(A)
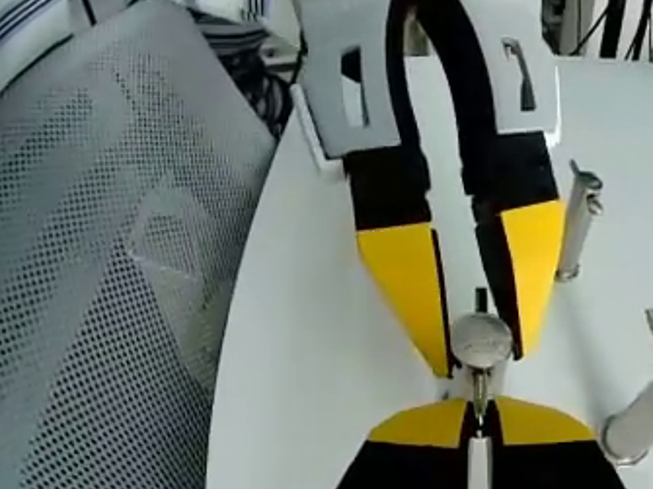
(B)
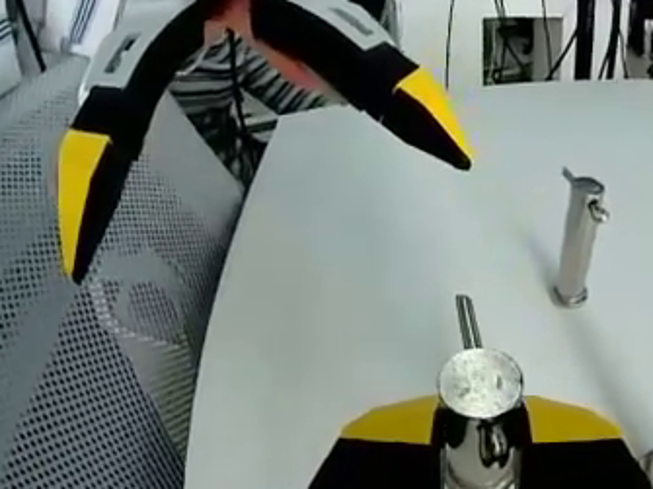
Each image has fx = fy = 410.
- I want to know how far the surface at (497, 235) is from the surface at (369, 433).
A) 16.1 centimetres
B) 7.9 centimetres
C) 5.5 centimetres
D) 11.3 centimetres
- A
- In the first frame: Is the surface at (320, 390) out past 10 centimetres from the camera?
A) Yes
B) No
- A
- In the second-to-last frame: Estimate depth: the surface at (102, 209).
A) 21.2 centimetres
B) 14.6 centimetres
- A
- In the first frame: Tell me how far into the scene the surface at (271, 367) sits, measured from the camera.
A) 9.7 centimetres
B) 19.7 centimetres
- B
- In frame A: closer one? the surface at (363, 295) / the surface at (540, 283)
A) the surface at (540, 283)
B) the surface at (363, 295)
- A
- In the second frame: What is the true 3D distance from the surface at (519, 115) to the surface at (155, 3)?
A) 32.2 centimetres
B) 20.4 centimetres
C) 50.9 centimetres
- A
